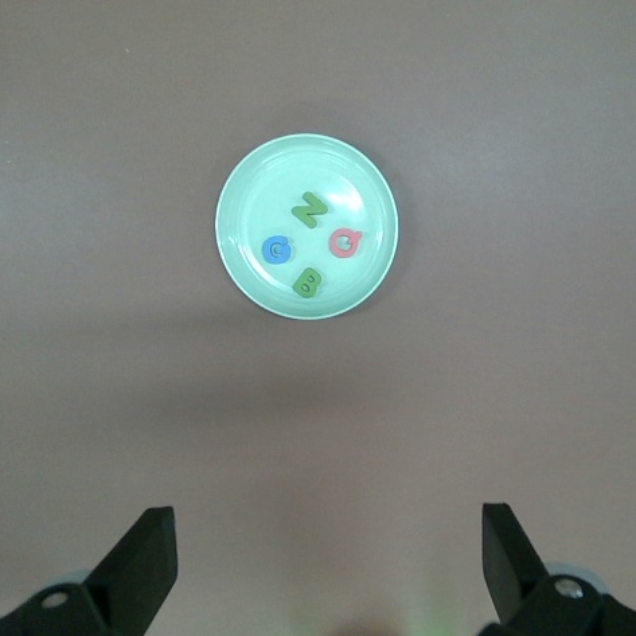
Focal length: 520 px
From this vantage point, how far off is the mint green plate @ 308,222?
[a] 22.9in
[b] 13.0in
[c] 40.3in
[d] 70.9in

a

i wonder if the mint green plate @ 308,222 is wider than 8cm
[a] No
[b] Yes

b

